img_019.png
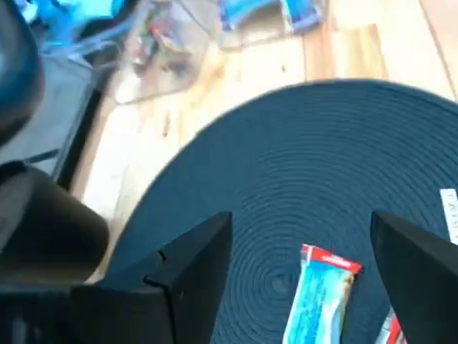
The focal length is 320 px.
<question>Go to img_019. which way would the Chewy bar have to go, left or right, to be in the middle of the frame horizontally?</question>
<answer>left</answer>
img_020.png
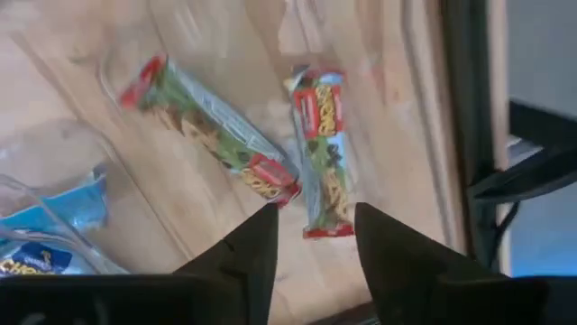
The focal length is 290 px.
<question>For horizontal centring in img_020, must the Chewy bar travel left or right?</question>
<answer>right</answer>
